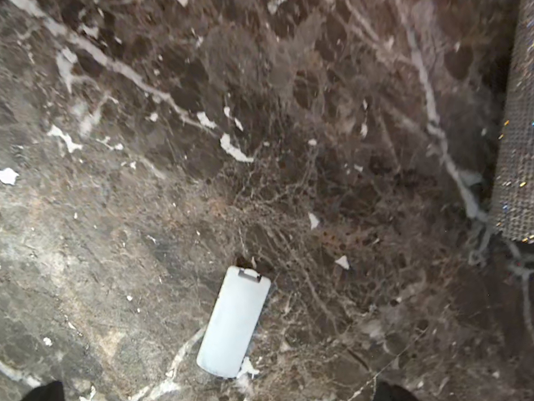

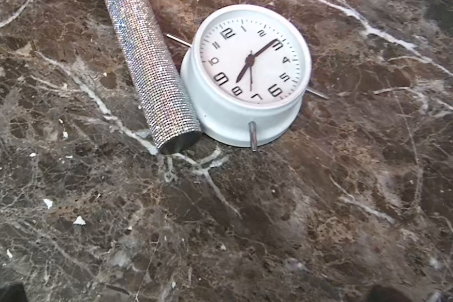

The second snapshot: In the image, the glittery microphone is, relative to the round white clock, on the left.
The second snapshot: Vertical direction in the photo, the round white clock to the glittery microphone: down.
